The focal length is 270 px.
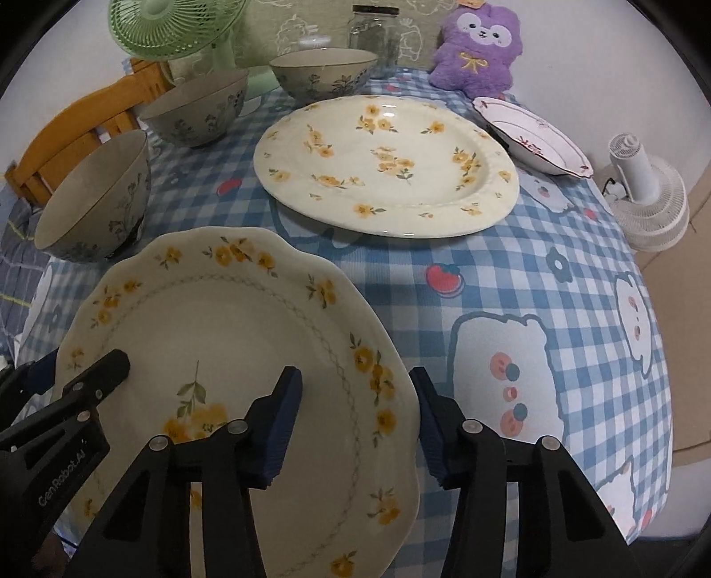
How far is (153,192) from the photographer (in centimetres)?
20.3

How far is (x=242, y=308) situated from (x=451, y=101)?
388mm

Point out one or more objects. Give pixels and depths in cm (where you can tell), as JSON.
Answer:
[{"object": "glass jar", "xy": [373, 31]}, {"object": "white fan", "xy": [649, 200]}, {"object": "purple plush toy", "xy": [475, 45]}, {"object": "green fan", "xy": [173, 26]}, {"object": "small pink-rimmed plate", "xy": [533, 133], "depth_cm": 27.1}, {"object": "blue checked tablecloth", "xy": [510, 289], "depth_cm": 16.1}]

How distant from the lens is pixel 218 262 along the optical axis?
5.33 inches

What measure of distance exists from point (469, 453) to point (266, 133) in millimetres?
246

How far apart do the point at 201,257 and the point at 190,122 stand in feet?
0.54

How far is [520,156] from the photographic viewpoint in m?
0.23

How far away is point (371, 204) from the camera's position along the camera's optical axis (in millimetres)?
145

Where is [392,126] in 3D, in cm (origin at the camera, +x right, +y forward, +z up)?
(3.8, 22.5, 17.4)

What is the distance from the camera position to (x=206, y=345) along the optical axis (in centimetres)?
13.3

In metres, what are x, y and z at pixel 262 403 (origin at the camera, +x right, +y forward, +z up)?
(-0.032, 0.090, -0.035)

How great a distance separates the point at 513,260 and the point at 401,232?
9.7 cm

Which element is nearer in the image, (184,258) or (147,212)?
(184,258)

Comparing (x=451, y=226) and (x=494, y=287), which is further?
(x=494, y=287)

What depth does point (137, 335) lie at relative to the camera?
0.416 feet

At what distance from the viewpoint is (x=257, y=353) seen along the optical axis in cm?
13.1

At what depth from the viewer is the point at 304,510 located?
97 mm

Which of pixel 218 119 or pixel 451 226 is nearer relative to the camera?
pixel 451 226
